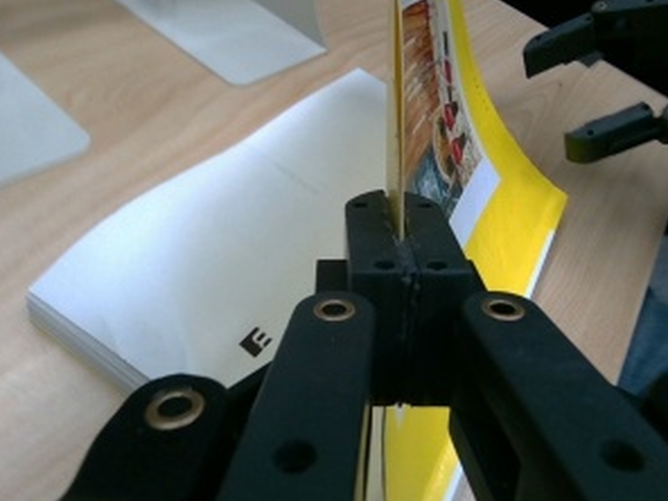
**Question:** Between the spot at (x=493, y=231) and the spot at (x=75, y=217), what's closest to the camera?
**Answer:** The spot at (x=75, y=217) is closest.

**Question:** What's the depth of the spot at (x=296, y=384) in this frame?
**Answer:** Looks like 6.2 cm.

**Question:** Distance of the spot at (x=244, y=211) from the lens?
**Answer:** It's 22.3 cm away.

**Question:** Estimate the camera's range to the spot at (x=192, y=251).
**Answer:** It's roughly 20.2 cm from the lens.

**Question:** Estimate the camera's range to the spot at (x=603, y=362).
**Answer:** Roughly 22.2 cm from the viewpoint.

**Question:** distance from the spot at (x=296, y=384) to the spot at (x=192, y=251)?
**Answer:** Straight line: 15.1 cm.

